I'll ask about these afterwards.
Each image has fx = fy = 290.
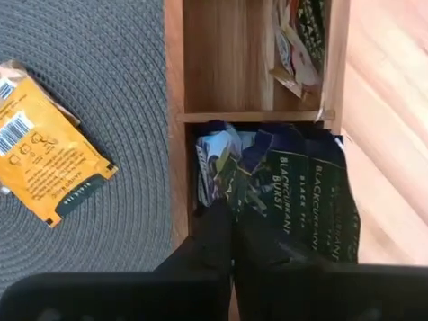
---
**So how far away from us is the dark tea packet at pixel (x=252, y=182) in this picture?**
11.9 cm

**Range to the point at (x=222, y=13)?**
16.1 cm

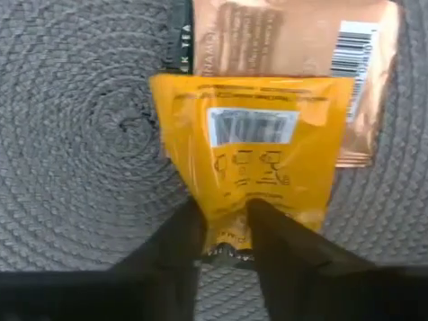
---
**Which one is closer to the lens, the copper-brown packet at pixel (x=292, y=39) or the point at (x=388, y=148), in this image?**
The copper-brown packet at pixel (x=292, y=39)

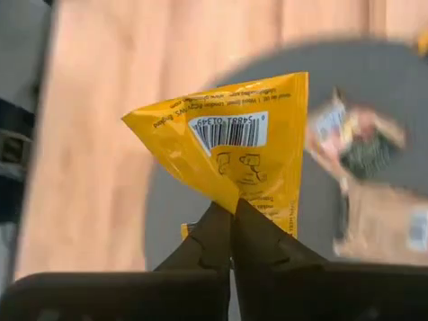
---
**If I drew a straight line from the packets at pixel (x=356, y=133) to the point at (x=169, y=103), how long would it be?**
22.1 cm

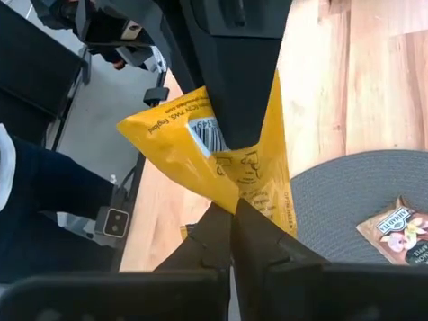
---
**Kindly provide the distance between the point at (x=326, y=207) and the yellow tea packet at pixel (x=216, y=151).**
29.6 cm

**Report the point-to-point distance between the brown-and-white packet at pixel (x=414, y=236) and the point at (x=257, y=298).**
30.3 cm

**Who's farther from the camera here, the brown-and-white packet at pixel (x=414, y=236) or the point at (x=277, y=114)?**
The brown-and-white packet at pixel (x=414, y=236)

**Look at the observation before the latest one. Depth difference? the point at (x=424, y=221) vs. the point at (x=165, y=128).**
14.4 cm

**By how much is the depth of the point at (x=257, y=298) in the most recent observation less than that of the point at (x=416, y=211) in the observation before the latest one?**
16.5 cm

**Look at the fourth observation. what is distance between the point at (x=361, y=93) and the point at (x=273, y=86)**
33.3 cm

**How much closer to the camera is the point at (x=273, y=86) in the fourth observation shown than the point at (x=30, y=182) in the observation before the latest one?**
29.4 cm

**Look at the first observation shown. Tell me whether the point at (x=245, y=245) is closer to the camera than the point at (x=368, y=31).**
Yes

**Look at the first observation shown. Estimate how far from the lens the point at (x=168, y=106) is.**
13.1 cm

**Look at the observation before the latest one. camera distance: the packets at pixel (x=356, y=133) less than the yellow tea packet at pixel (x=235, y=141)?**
No

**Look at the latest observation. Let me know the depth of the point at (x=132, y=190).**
52.0 cm

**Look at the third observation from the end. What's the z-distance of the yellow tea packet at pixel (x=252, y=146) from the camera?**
8.8 cm

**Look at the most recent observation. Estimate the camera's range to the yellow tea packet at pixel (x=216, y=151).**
9.6 cm

